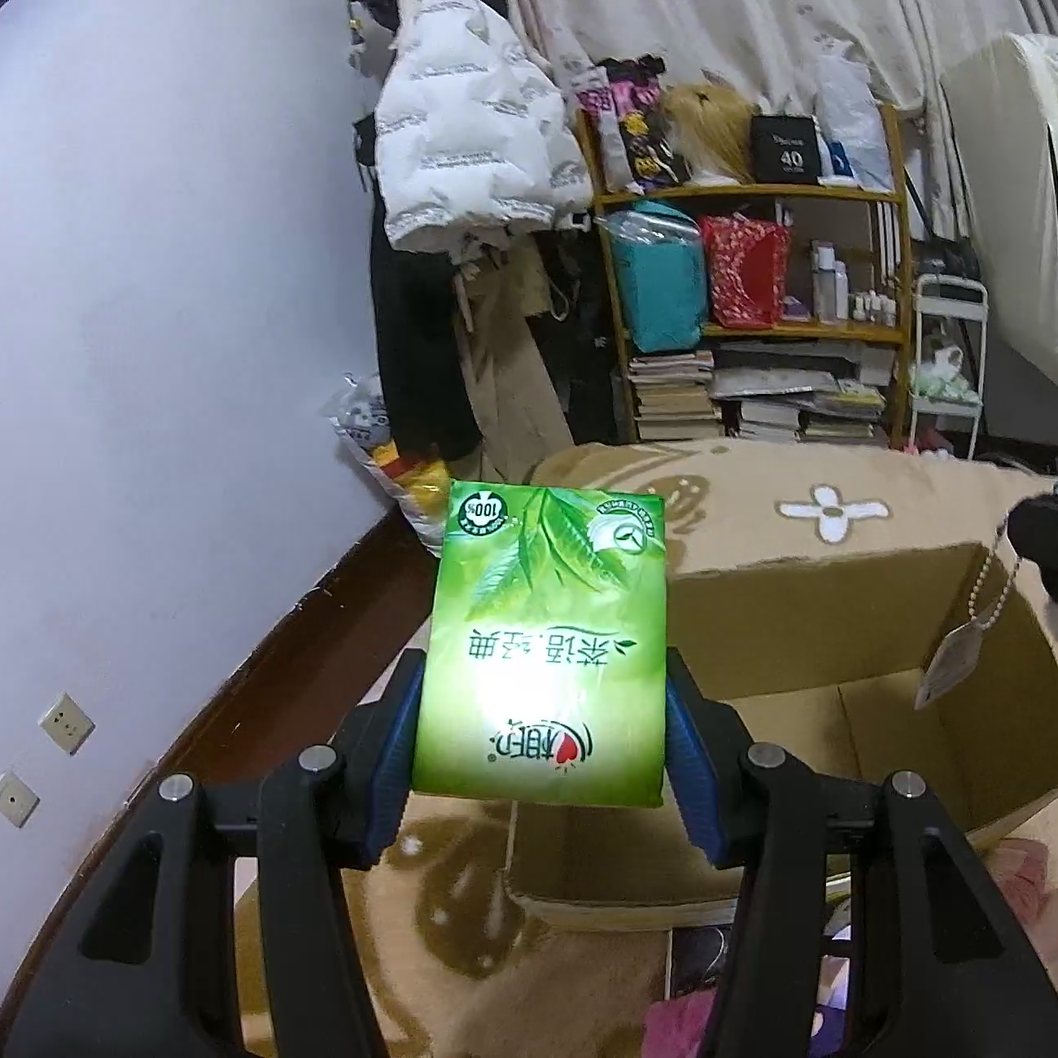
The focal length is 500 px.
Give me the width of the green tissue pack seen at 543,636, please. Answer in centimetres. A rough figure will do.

I'd put it at 5 cm.

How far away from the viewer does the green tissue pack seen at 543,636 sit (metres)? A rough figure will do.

Somewhere near 0.10 m.

